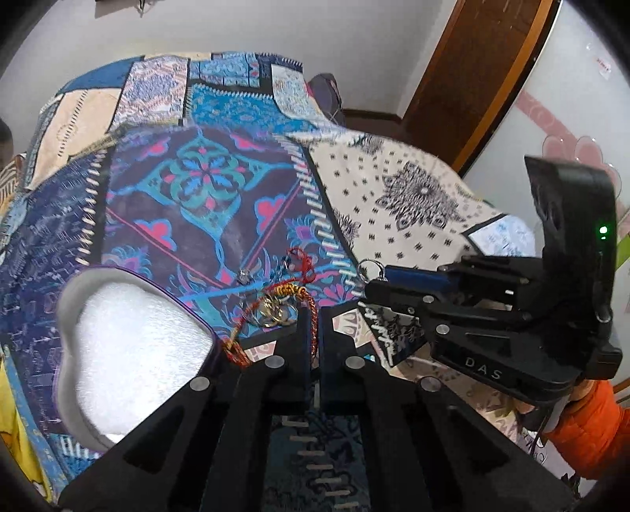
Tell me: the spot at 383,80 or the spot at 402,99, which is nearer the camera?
spot at 383,80
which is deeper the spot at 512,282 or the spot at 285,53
spot at 285,53
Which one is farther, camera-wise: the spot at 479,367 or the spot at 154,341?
spot at 154,341
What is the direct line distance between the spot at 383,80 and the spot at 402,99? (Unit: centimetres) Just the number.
34.0
